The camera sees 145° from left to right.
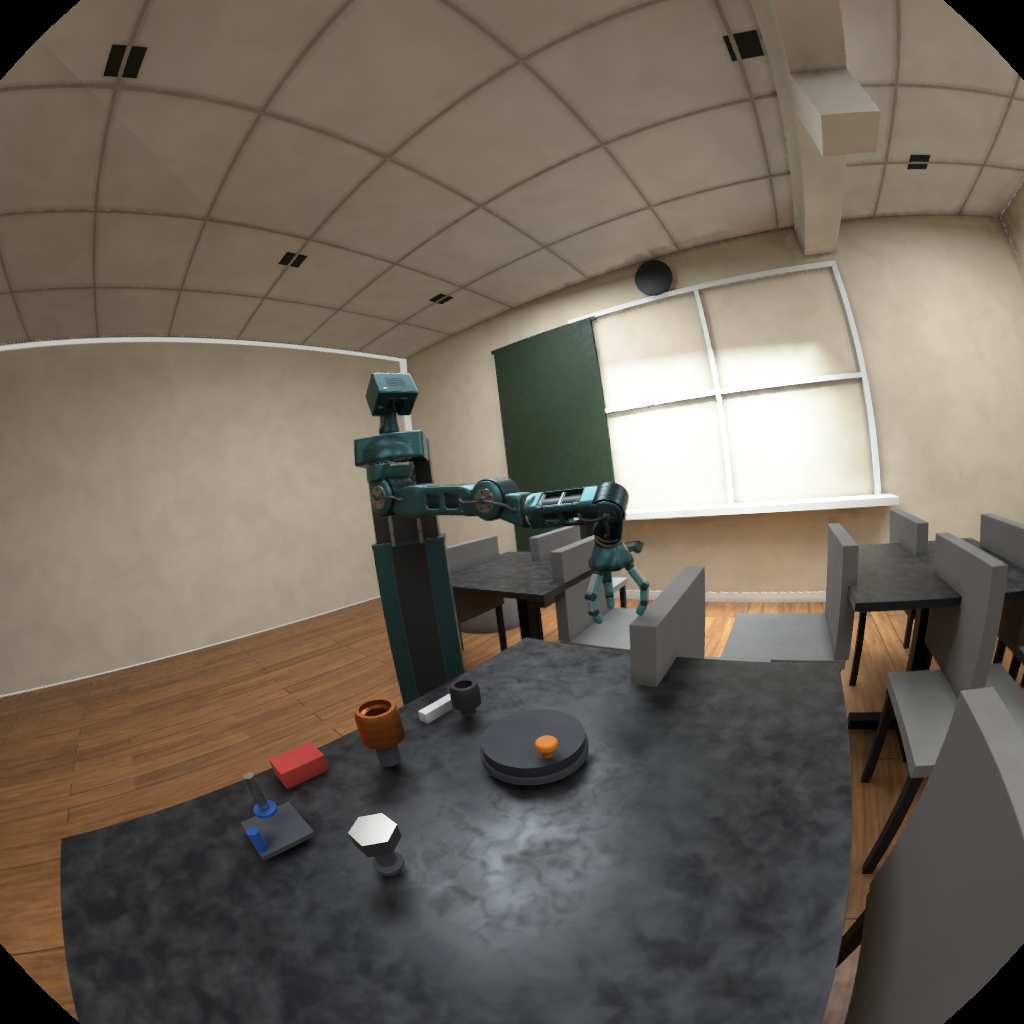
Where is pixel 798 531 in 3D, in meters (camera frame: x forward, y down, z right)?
(2.658, 0.156, 2.286)

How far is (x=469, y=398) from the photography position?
180.79 inches

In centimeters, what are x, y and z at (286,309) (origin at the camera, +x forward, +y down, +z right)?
(309.5, -193.0, -214.9)

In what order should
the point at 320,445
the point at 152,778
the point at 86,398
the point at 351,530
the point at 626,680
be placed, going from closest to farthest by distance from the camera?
the point at 626,680 → the point at 152,778 → the point at 86,398 → the point at 320,445 → the point at 351,530

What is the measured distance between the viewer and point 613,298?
3356mm

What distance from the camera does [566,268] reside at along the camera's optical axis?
3.242 m

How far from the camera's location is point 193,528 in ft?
10.286

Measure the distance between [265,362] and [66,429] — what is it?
2384 mm

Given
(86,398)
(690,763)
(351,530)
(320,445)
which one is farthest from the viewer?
(351,530)

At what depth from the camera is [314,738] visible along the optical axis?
5.700ft

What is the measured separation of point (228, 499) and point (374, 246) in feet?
9.311

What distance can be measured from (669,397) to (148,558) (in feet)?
16.502

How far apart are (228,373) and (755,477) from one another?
5.188 m

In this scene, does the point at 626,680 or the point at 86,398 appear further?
the point at 86,398

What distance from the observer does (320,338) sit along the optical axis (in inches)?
155.96

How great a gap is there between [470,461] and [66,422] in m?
4.528

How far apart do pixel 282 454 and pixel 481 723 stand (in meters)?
4.241

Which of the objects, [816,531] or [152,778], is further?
[816,531]

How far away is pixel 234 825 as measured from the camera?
0.374m

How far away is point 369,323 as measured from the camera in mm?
3877

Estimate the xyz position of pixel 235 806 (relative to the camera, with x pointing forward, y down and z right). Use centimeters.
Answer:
(41.7, 47.4, -44.5)

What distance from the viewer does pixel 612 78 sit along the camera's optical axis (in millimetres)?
1096

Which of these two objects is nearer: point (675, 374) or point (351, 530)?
point (675, 374)
